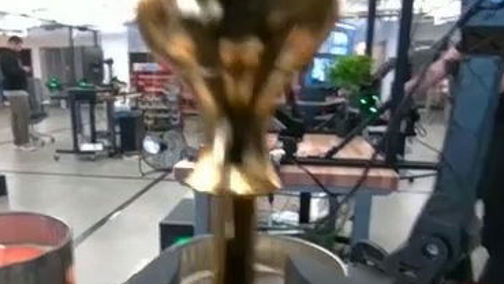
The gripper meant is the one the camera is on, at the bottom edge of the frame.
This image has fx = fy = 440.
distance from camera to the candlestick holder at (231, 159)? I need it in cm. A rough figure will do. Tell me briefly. The depth is 9 centimeters.
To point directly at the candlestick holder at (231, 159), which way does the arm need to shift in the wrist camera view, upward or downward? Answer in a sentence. Shift up, then it points at the candlestick holder at (231, 159).
